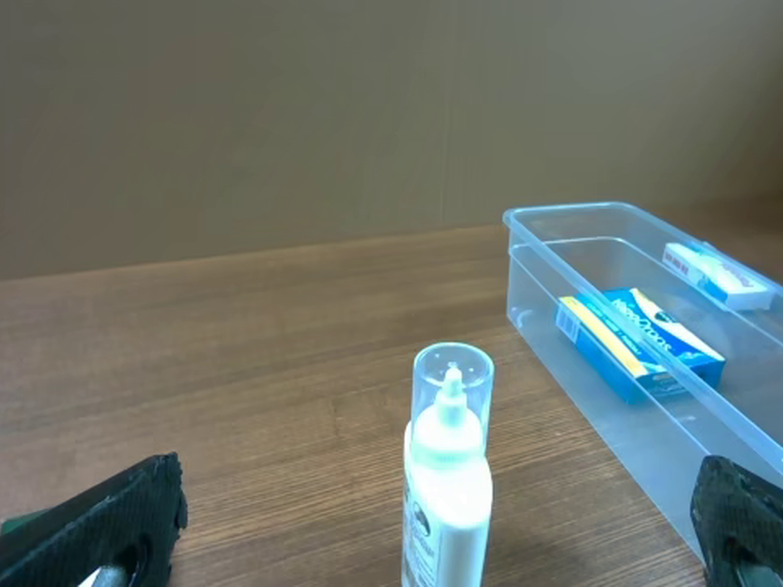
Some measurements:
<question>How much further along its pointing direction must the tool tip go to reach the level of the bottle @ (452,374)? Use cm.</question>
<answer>~9 cm</answer>
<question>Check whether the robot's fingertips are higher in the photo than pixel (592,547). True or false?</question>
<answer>true</answer>
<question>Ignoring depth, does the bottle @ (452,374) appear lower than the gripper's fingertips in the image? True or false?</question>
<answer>false</answer>
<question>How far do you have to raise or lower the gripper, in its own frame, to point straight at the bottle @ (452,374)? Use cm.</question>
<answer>down 4 cm</answer>
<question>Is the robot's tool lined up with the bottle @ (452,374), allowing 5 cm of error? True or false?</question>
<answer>true</answer>
